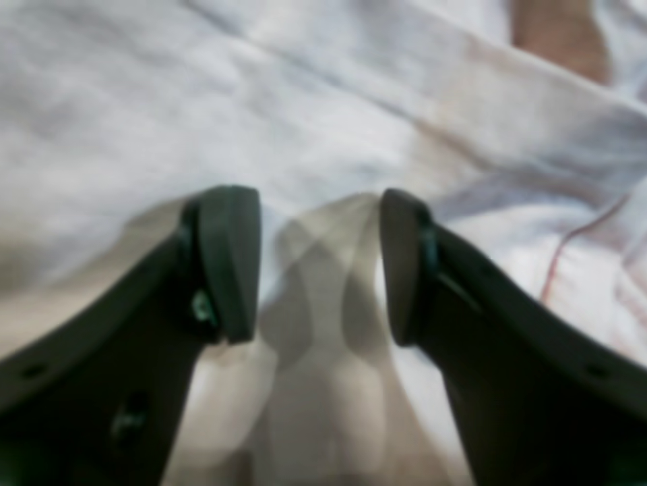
> Please tell me the depth of the point at 472,345 as seen from the camera. Give it in centimetres. Format: JSON
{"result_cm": 7.3}
> How far does the point at 377,455 lie from the point of view of this shot? Give it in centimetres. Format: JSON
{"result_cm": 12.4}
> Find the real distance, not the image one, between the point at 377,455 and the point at 408,387. Give it in centimetres. Format: JSON
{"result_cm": 2.5}
> Estimate depth: the point at 216,110. Give it in centimetres. Format: JSON
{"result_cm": 11.8}
